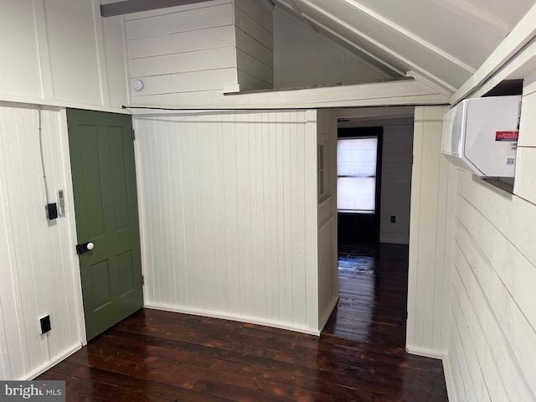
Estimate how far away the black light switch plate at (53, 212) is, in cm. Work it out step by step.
Opposite edges: (51, 203), (53, 219)
Real size ≈ 12.9 cm
Apparent size = √((53 − 51)² + (219 − 203)²) = 16 px
Focal length ≈ 360 px
Depth = focal length × real size ÷ apparent size = 360 × 12.9 ÷ 16 = 290.2 cm
